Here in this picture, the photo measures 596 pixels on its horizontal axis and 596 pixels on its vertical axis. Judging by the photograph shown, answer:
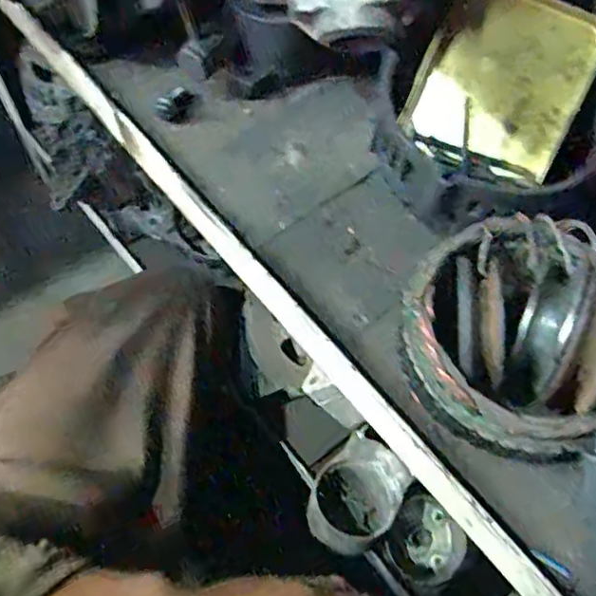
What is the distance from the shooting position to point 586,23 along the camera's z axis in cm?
37.1

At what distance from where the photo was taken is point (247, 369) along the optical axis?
67.2 centimetres

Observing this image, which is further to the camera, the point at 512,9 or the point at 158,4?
the point at 158,4

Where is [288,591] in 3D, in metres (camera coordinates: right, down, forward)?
(-0.005, 0.153, 0.309)

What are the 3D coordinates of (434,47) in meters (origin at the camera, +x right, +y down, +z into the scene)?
(0.086, -0.159, 0.380)

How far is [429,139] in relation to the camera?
39.7 centimetres

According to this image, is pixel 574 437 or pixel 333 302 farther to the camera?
pixel 333 302

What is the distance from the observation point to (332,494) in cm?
61.7

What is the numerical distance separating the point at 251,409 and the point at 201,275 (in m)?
0.160

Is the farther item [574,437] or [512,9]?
[512,9]

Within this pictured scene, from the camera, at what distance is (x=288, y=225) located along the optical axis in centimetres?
41.5

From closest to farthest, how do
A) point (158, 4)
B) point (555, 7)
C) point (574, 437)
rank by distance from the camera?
1. point (574, 437)
2. point (555, 7)
3. point (158, 4)

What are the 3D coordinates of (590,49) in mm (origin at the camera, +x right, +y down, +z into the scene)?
(183, -155, 374)

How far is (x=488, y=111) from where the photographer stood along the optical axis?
0.395 metres

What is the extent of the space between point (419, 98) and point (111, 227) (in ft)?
1.570

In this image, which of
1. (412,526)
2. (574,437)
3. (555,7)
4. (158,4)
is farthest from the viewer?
(412,526)

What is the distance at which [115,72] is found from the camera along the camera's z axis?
460 mm

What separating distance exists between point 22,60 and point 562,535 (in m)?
0.779

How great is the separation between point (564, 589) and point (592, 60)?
31.2 cm

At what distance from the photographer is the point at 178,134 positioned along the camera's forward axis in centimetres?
45.7

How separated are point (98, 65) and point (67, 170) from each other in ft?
0.935

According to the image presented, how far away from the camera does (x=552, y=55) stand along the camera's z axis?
0.378 meters

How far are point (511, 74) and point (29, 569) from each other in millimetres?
395
